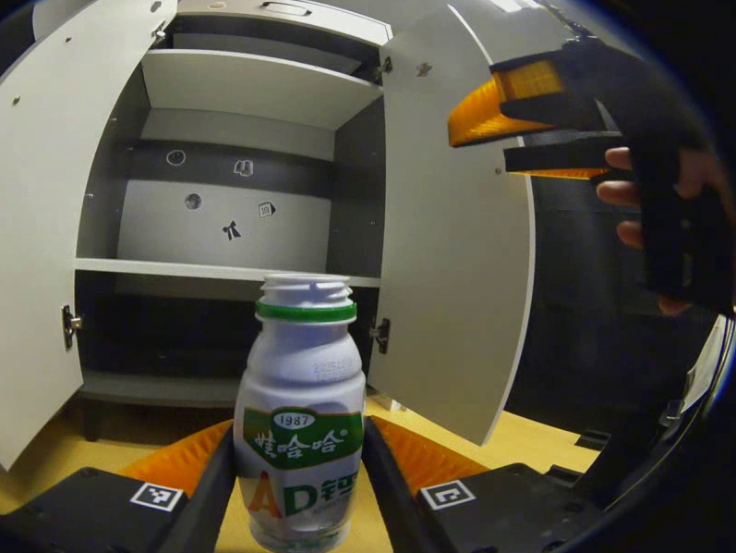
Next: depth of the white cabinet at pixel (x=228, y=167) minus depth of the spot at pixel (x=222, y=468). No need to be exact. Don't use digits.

Fifty-one centimetres

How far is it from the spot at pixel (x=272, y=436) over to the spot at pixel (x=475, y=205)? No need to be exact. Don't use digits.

Thirty-four centimetres

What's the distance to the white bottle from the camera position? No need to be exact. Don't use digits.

Nine centimetres

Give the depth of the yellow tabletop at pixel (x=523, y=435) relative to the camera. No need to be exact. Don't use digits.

Forty-nine centimetres

